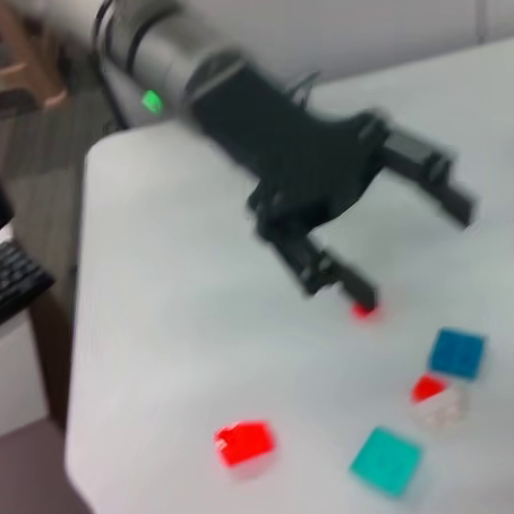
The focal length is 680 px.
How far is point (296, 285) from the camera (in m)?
0.519
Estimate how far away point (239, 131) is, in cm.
36.5
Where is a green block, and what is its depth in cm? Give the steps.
Location: (387, 459)
Edge pixels: (362, 447), (413, 475)
Apparent size = sqrt((413 - 362)^2 + (475 - 447)^2) = 58 px
Actual size ≈ 3.4 cm
Depth = focal length * actual size / apparent size = 680 * 3.4 / 58 = 39.9 cm
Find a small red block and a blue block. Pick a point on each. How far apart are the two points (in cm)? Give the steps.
Small red block: at (239, 442), depth ≈ 42.6 cm
Blue block: at (455, 356), depth ≈ 44.1 cm
Difference in the image plane ≈ 14.6 cm
Depth difference = 44.1 - 42.6 = 1.5 cm
Distance = sqrt(difference in the image plane^2 + depth difference^2) = sqrt(14.6^2 + 1.5^2) = 14.7 cm
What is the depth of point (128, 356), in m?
0.497
